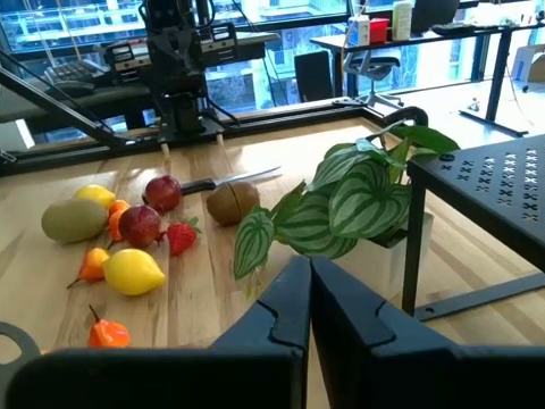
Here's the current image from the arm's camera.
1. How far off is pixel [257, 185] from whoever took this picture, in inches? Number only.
21.5
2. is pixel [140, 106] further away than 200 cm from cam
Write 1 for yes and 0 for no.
0
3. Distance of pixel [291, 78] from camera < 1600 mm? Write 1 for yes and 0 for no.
0
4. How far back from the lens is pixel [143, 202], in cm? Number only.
53.5
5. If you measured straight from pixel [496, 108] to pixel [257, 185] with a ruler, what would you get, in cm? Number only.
332.0
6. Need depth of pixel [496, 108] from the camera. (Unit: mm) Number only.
3111
